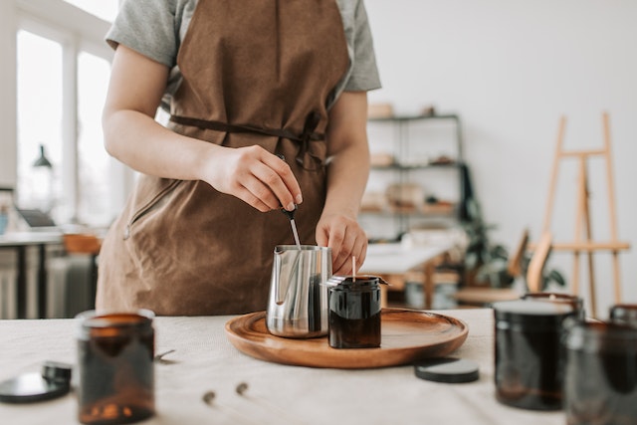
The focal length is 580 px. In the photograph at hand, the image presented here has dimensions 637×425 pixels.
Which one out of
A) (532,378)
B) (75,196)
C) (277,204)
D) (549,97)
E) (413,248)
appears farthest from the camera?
(549,97)

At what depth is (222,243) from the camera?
42.6 inches

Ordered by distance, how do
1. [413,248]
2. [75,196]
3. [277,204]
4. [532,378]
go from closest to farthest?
[532,378]
[277,204]
[413,248]
[75,196]

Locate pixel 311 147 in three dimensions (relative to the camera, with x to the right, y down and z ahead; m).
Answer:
(-0.02, -0.13, 1.17)

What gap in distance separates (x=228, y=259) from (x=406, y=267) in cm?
139

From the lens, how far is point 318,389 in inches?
22.9

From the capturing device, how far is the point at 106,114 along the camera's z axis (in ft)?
3.41

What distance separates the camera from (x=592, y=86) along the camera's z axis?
17.2 ft

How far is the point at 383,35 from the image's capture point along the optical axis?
5820 millimetres

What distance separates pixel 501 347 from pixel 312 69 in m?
0.76

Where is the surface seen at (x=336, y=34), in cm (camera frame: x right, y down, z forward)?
(4, -36, 118)

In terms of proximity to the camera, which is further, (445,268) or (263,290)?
(445,268)

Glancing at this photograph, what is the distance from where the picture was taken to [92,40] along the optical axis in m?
4.59

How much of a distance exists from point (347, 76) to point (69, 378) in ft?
2.75

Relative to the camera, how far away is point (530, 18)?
5402 millimetres

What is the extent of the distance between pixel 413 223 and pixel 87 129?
307 cm

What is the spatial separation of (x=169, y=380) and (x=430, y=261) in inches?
108

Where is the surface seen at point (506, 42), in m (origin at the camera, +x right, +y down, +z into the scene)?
(1.77, -1.61, 5.46)

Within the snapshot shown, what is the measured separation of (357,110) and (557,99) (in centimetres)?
466

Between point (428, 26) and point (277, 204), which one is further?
point (428, 26)

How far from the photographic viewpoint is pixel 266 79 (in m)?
1.11

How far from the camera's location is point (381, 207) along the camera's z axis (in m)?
5.44

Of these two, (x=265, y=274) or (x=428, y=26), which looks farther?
(x=428, y=26)
